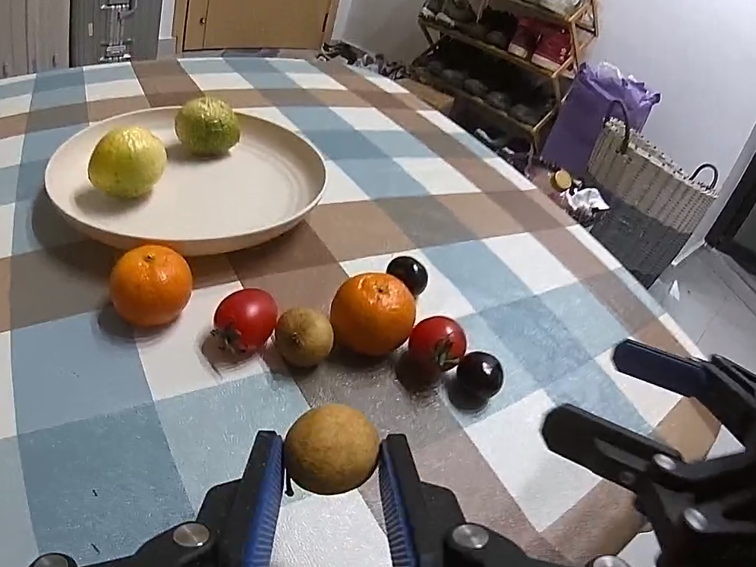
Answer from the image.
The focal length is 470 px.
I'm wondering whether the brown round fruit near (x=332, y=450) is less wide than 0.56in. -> nope
